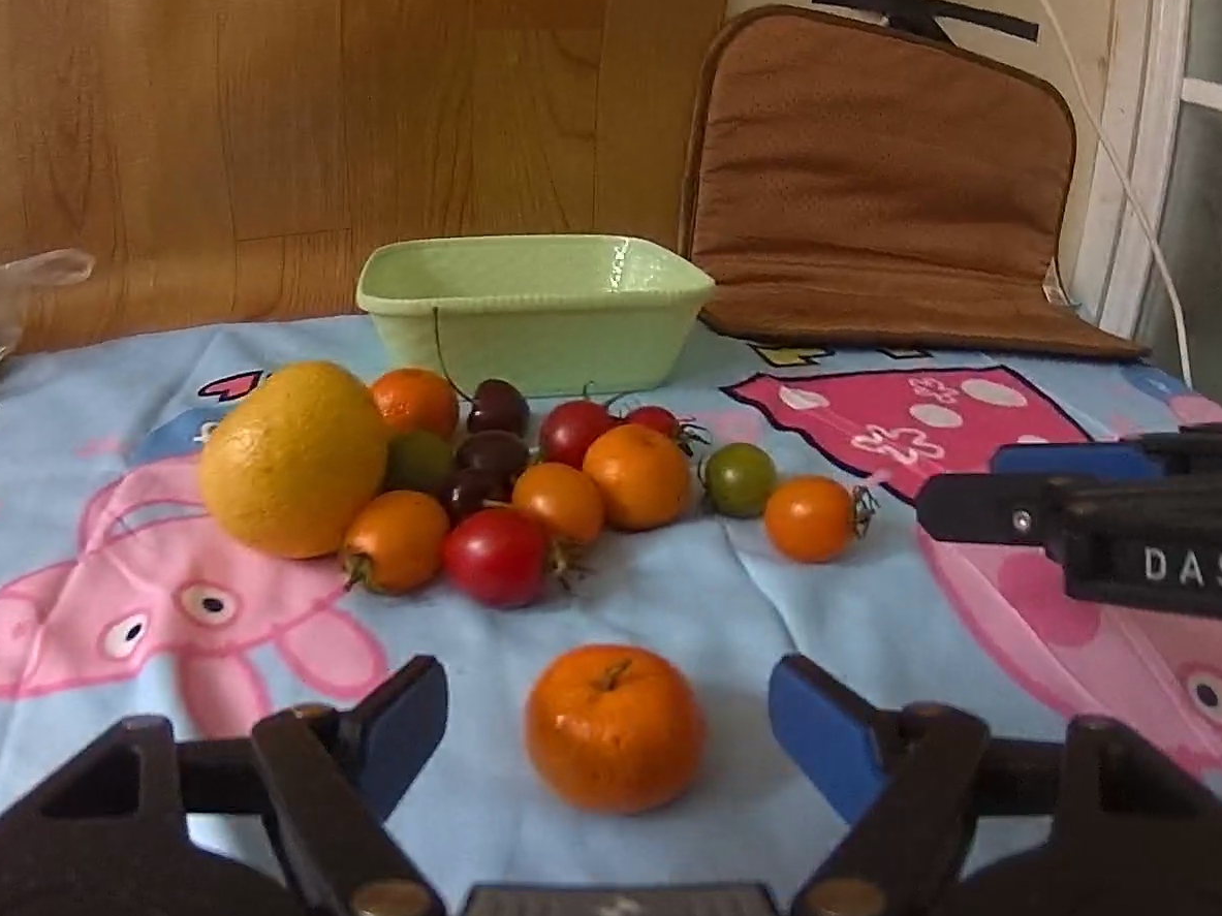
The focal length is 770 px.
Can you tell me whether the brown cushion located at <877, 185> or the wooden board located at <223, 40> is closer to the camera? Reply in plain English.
The wooden board is the nearer one.
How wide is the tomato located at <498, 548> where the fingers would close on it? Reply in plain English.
About 0.031 metres across.
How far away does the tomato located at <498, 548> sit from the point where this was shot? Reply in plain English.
I'd estimate 0.220 metres.
